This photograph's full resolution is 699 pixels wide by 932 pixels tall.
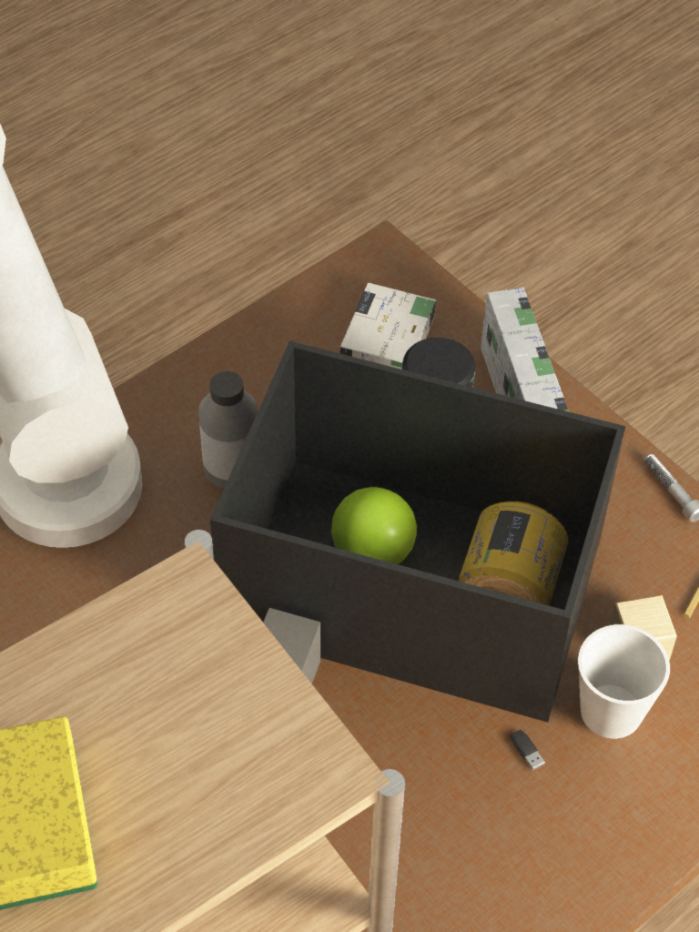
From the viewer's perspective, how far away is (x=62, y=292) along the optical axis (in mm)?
2975

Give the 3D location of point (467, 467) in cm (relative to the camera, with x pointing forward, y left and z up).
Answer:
(162.9, -10.6, -0.1)

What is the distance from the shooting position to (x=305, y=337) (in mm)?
1802

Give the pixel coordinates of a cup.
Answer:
[620, 676]

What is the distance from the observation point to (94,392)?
1.523 m

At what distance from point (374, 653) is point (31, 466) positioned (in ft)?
1.099

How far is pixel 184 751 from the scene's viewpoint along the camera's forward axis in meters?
1.085

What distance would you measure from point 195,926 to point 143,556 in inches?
19.21

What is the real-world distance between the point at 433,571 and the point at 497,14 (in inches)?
79.50

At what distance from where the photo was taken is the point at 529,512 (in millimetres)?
1575

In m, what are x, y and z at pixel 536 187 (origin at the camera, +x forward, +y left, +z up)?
(3.136, -0.325, 0.484)

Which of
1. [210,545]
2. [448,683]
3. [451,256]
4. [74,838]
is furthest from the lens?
[451,256]

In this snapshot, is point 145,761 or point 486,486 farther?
point 486,486

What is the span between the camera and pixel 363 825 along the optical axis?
1.489 metres

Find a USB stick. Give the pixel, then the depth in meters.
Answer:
(527, 749), 1.525 meters

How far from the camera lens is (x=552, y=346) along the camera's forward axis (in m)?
2.922

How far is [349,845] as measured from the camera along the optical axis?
147.9cm

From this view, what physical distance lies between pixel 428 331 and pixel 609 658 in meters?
0.423

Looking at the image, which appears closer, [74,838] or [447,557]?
[74,838]
